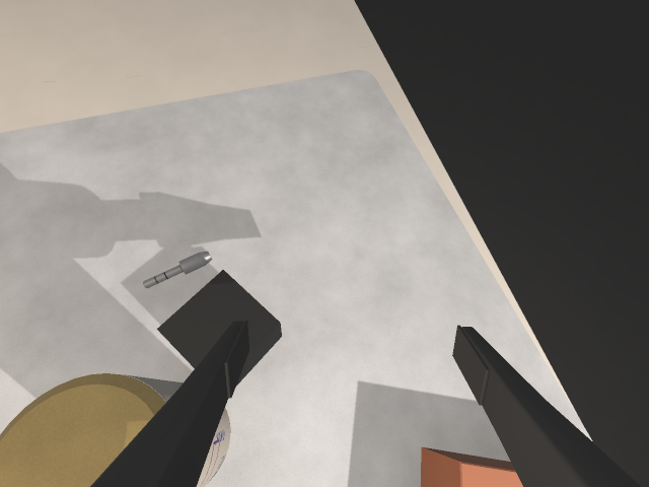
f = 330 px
Taking depth into account, the spot at (452, 172) and the can seen at (88, 430) are 54 inches apart.
The distance from the camera to the plug seen at (184, 268) exceeds that to the can seen at (88, 430) by 6 inches.
The z-distance from the camera to the cube seen at (214, 319) is 8 inches.
